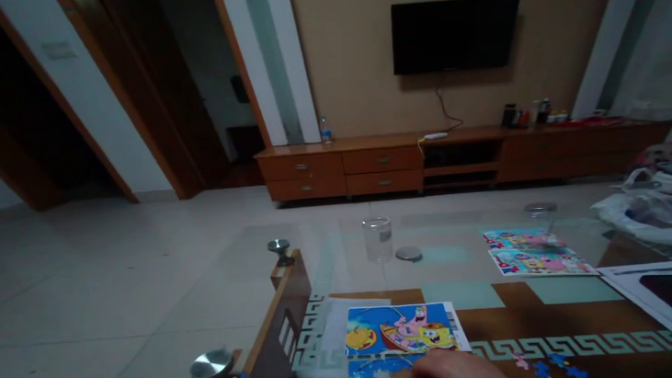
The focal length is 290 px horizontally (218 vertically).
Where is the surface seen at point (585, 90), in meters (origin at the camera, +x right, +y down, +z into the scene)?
(1.584, -0.819, 1.839)

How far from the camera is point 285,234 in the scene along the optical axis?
1565 mm

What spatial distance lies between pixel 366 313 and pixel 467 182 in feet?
5.277

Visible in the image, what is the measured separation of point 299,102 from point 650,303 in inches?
77.40

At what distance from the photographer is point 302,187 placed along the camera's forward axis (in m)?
1.817

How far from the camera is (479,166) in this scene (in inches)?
66.96

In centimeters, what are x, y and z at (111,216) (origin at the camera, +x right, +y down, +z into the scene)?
(-148.9, 26.5, 208.1)

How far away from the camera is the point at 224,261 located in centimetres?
125.5

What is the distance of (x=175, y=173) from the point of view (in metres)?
2.294

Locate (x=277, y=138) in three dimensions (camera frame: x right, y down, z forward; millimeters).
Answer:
(-370, -421, 2057)

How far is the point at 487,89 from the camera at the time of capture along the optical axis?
1884 millimetres

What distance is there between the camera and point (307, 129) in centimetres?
203.8

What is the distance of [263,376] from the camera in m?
0.586

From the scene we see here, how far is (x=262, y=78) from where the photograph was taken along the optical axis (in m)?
1.919
